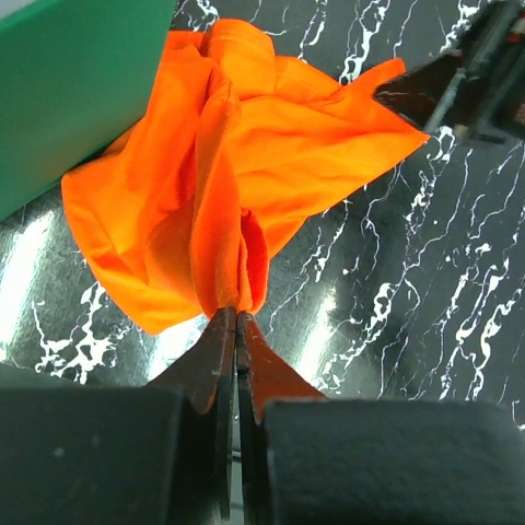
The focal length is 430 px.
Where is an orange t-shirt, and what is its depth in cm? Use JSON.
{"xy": [247, 142], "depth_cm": 38.2}
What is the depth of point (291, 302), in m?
0.457
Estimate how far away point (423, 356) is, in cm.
51.7
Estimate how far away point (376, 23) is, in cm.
43.5
